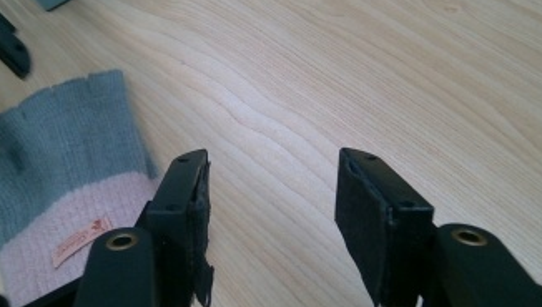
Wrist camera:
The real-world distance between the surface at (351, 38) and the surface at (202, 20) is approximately 0.119 m.
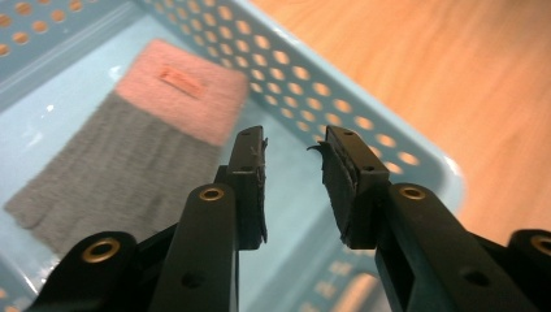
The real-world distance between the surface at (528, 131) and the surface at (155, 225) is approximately 0.320 m.
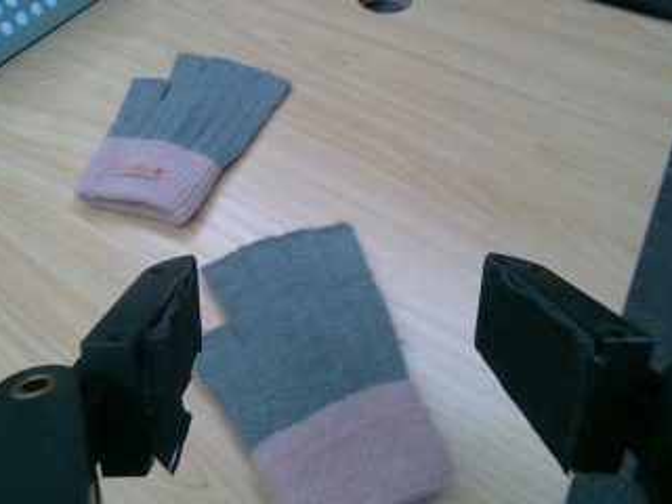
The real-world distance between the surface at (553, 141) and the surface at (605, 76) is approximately 0.092 m.
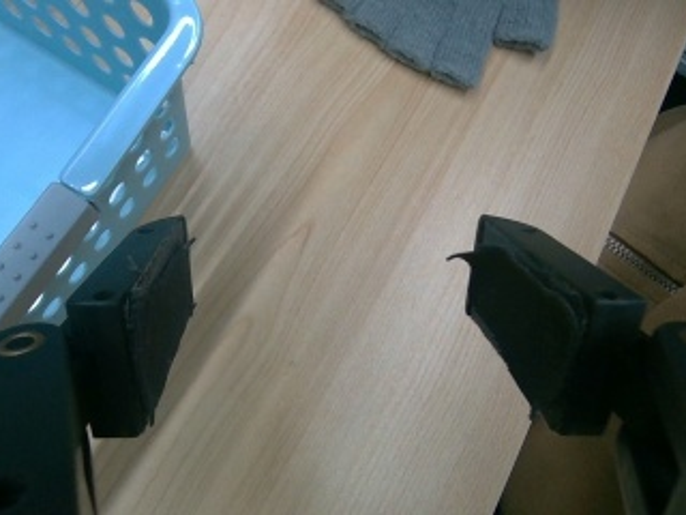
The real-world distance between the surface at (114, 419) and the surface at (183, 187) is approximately 0.141 m.
